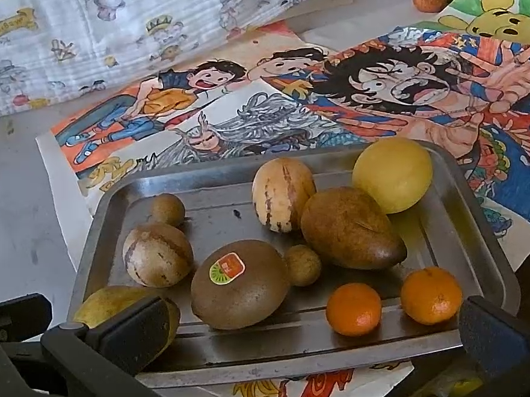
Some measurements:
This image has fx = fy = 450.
What's the 3D distance the stickered kiwi seen at (x=240, y=286) to the metal tray seen at (x=483, y=252)? Use a full sentence.
In the real scene, the stickered kiwi and the metal tray are separated by 16.2 cm, point to point.
In this picture, how far from the camera is the stickered kiwi? Use a full sentence.
The camera is separated from the stickered kiwi by 25.5 cm.
What's the grasp width for the stickered kiwi? Tell me briefly.
For the stickered kiwi, the width is 6.3 cm.
Camera distance of the metal tray? Use a full sentence.
From the viewpoint of this photo, the metal tray is 28.9 cm away.
